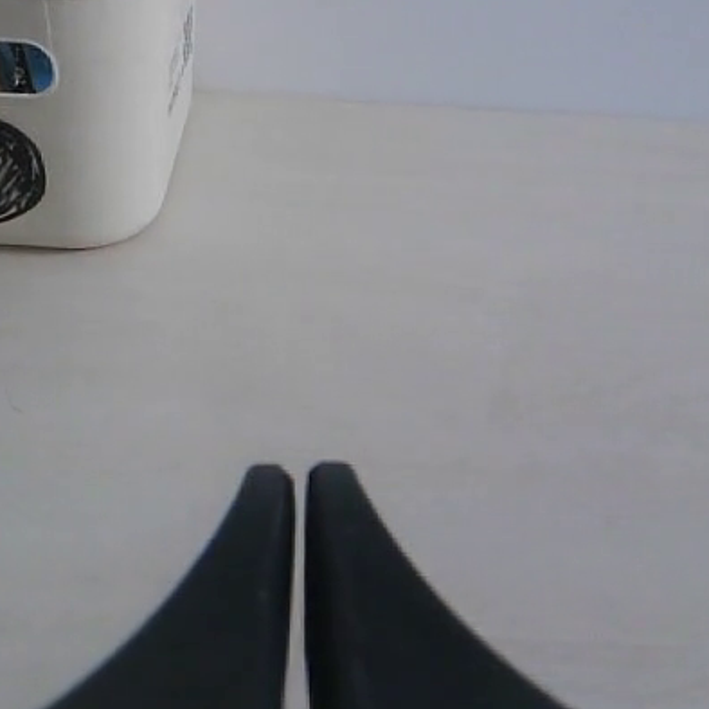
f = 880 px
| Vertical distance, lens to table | 26.8 centimeters |
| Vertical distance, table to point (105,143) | 6.7 centimeters |
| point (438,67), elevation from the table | 3.1 centimeters |
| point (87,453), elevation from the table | 0.0 centimeters |
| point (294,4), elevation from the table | 7.0 centimeters |
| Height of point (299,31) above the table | 5.1 centimeters |
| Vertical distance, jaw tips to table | 17.2 centimeters |
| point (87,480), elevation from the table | 0.0 centimeters |
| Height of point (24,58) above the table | 9.7 centimeters |
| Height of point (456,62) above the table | 3.6 centimeters |
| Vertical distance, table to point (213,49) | 3.3 centimeters |
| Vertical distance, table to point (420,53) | 4.0 centimeters |
